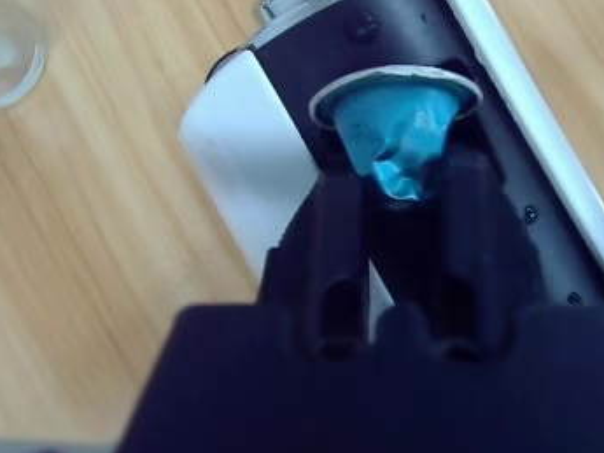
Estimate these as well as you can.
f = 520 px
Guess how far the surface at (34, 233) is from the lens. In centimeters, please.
33.1 cm from the camera.
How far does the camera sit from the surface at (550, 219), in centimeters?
I'd estimate 12.1 cm.
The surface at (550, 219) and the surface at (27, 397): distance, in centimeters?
~30.9 cm
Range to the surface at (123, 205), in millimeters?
Around 332 mm.
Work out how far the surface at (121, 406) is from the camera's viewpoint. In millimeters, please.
It's roughly 327 mm from the lens.
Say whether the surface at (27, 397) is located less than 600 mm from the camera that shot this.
Yes
